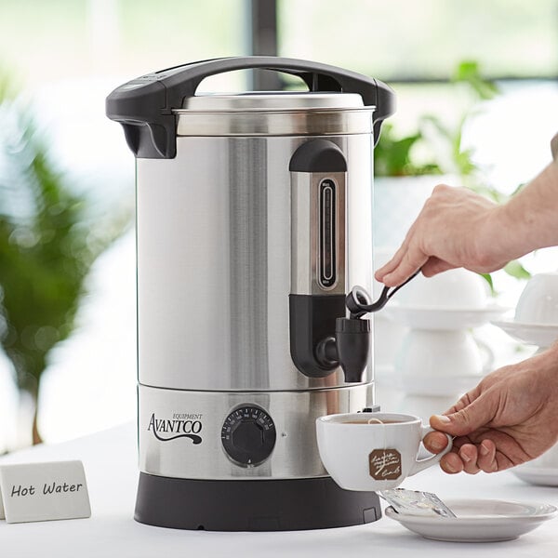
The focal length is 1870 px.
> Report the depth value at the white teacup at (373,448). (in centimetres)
159.8 centimetres, roughly.
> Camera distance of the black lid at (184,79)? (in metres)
1.691 metres or so.
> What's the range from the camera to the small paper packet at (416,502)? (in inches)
It's about 66.7 inches away.
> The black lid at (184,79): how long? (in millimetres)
Somewhere around 254 millimetres.
